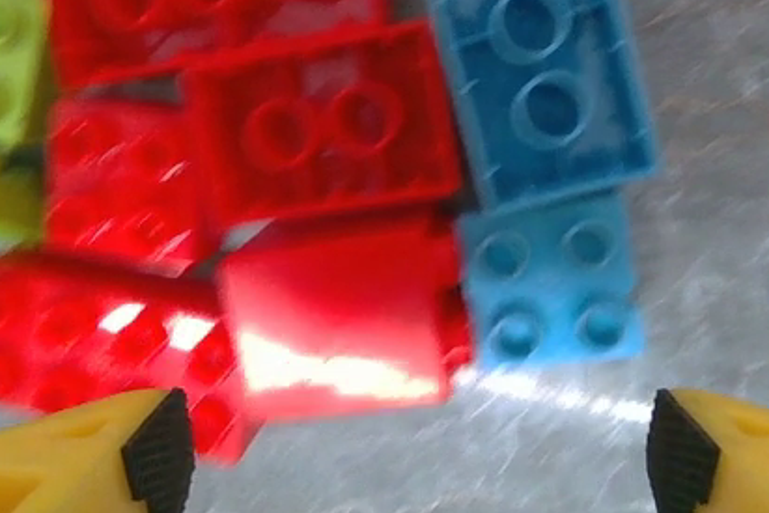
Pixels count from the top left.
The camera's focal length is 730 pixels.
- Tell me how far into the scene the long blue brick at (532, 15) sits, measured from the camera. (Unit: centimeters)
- 13.1 centimeters.
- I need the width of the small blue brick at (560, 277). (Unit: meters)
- 0.032 meters.
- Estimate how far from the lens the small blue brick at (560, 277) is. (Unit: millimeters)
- 138 millimeters.
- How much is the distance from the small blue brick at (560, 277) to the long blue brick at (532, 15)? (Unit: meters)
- 0.049 meters.
